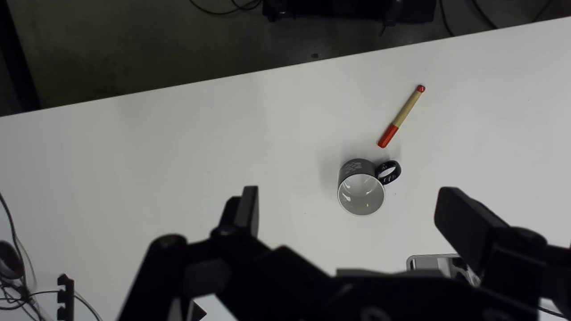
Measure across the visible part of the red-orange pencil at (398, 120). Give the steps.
Physical span ~ 13.9 cm
Endpoints: (380, 147), (423, 85)
Span in pixels = sqrt((423 - 380)**2 + (147 - 85)**2) = 75 px
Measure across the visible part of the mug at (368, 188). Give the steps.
Physical span ~ 10.9 cm
Endpoints: (367, 215), (370, 161)
Span in pixels = sqrt((370 - 367)**2 + (215 - 161)**2) = 54 px
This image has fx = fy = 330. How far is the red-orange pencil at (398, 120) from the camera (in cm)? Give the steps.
Depth = focal length * physical span / span in pixels = 330 * 13.9 / 75 = 61.2 cm
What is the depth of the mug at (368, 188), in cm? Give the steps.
Depth = focal length * physical span / span in pixels = 330 * 10.9 / 54 = 66.6 cm
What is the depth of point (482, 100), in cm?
60.7
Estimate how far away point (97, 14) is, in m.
1.57
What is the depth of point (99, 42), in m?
1.61
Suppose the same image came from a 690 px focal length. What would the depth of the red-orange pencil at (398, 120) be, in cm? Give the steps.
Depth = focal length * physical span / span in pixels = 690 * 13.9 / 75 = 127.9 cm
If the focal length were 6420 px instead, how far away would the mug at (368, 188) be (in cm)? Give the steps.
Depth = focal length * physical span / span in pixels = 6420 * 10.9 / 54 = 1295.9 cm
